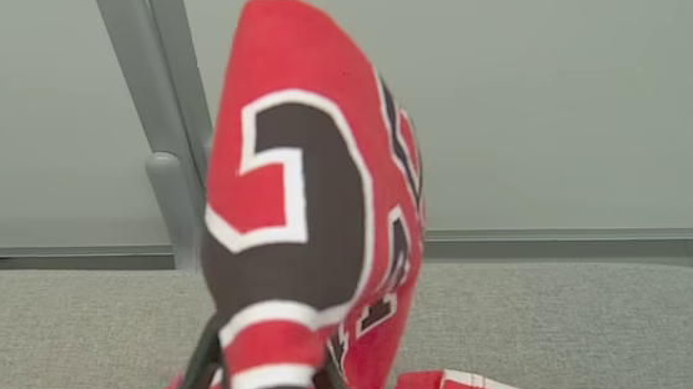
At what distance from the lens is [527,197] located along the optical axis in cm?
70.8

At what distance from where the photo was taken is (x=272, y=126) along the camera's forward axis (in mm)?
98

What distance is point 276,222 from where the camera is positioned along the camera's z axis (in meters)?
0.088

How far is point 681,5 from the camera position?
0.545m

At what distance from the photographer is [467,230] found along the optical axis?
747 millimetres

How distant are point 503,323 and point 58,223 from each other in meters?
0.552

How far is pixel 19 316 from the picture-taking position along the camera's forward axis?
1.156 ft

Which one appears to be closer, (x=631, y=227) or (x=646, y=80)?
(x=646, y=80)

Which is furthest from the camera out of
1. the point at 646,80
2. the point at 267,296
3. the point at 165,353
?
the point at 646,80

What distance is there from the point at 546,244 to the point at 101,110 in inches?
20.32

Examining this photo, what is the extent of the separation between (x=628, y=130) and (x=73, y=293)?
20.69 inches

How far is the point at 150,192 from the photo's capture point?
66.3 centimetres

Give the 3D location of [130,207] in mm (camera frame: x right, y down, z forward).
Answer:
(-244, 13, 677)

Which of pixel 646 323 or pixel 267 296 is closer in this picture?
pixel 267 296

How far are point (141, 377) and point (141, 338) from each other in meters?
0.028

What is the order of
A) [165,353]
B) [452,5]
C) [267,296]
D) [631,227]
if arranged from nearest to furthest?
[267,296]
[165,353]
[452,5]
[631,227]

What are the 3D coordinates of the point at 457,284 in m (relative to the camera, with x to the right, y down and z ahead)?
(0.064, 0.053, 0.372)

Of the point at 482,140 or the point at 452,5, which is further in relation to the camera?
the point at 482,140

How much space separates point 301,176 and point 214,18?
475 millimetres

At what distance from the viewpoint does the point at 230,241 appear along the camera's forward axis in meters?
0.088

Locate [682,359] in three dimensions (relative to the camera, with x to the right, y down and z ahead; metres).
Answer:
(0.168, 0.084, 0.331)

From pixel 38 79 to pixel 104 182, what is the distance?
138 millimetres

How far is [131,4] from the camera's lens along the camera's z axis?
0.509m
